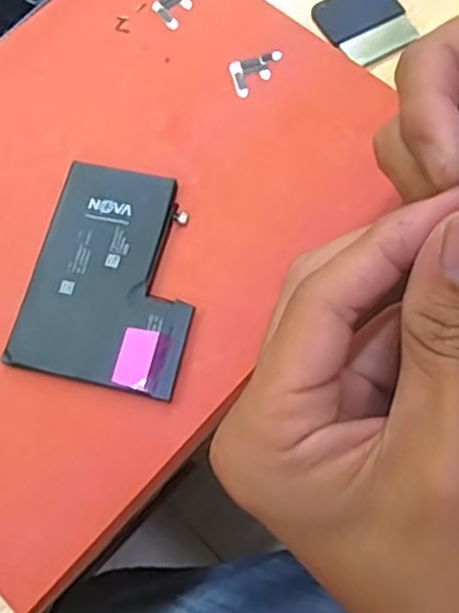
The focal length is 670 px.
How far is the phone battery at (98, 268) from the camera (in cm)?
27.0
